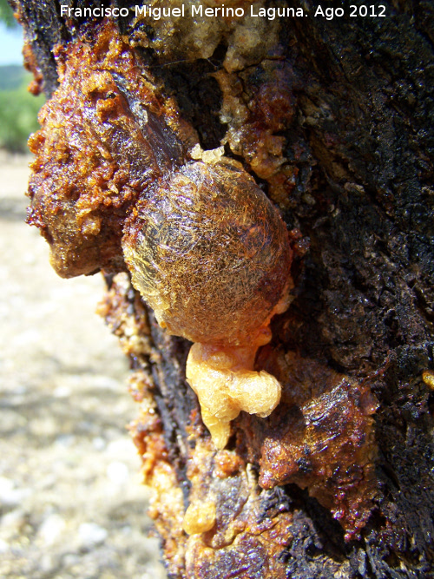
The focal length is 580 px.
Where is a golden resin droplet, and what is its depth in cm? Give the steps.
Pixel: (199, 517)
Endpoints: (185, 530), (214, 503)
Span in pixels = √((214 − 185)² + (530 − 503)²) = 40 px
True span ≈ 1.0 cm
Distance from the camera = focal length × true span ÷ span in pixels = 580 × 1.0 ÷ 40 = 14.5 cm
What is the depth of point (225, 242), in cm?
11.5
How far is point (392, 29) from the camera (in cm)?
10.5
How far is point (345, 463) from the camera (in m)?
0.130
